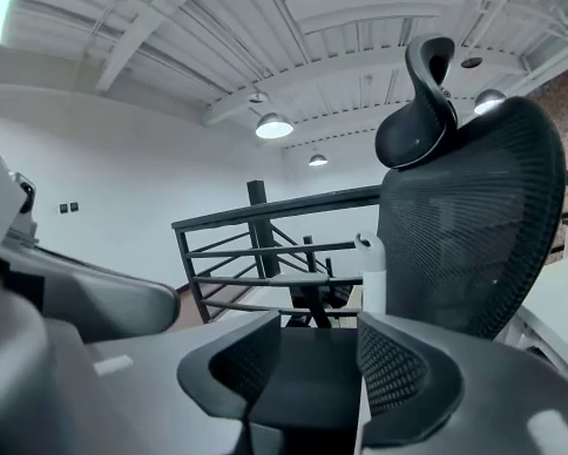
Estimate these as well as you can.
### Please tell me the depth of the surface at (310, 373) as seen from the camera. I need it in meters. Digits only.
0.456

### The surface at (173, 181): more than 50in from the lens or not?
Yes

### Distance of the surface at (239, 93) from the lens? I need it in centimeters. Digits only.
255.2

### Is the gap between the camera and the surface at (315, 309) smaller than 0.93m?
Yes

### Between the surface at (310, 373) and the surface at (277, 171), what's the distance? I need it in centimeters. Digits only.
526.1

